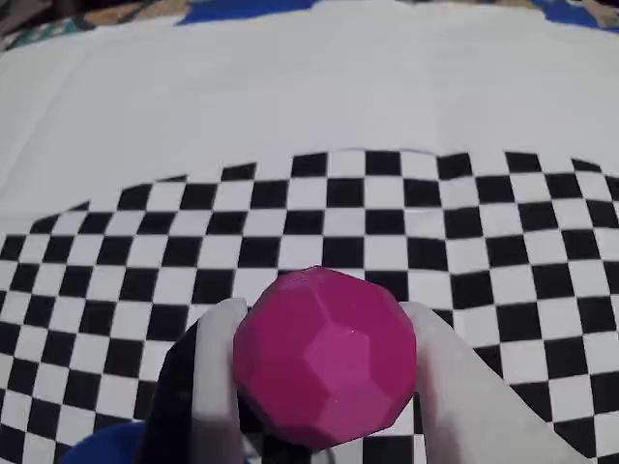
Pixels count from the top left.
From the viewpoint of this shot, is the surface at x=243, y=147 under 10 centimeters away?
no

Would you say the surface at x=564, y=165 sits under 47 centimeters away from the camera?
yes

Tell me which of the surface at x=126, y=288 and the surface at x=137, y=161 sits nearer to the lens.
surface at x=126, y=288

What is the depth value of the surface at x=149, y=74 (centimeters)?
36.2

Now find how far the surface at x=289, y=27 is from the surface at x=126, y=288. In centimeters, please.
24.7

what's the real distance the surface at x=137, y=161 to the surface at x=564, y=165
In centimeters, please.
25.4

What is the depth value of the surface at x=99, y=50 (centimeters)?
39.7

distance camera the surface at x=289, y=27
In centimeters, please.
38.9

